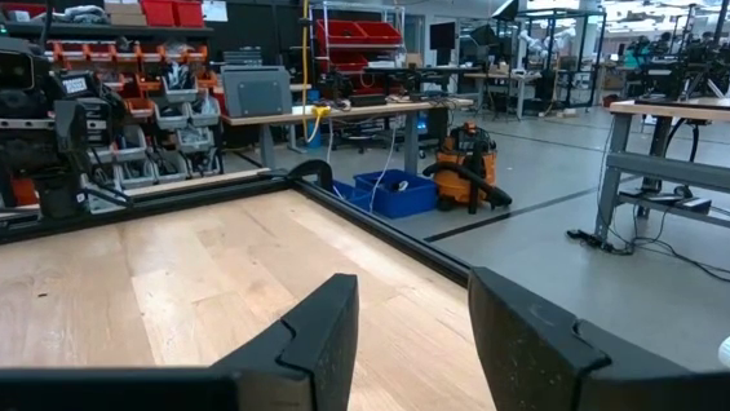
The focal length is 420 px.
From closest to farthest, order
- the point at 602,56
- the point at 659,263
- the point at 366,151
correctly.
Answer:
the point at 659,263 → the point at 366,151 → the point at 602,56

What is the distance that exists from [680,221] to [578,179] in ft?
2.94

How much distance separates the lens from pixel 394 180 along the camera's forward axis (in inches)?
119.49

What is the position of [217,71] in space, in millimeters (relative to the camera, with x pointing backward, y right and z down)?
(-2455, -857, -778)

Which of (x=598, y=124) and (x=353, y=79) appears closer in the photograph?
(x=353, y=79)

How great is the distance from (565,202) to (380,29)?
2.43 metres

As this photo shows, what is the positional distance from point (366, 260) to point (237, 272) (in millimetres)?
155

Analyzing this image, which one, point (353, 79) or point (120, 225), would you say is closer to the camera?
point (120, 225)

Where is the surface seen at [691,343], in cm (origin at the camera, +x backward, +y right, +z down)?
(-151.3, 122.0, 51.4)

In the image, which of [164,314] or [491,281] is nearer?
[491,281]

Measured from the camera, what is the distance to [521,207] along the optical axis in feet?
9.58

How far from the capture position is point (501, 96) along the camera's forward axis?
5.40m

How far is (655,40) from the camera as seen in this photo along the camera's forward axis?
471.1 centimetres

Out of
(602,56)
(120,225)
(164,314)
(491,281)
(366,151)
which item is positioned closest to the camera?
(491,281)

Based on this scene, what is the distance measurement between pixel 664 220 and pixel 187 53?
2992mm

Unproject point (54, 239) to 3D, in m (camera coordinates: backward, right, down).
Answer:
(-0.604, -0.446, 0.049)

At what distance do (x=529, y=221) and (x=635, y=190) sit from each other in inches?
25.60

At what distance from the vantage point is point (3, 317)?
0.42 metres

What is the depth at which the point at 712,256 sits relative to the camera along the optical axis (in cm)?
215.7

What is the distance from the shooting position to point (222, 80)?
2.14 meters

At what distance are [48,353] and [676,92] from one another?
8.996ft

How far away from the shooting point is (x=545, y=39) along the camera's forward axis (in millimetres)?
5044

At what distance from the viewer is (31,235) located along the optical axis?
0.61 m
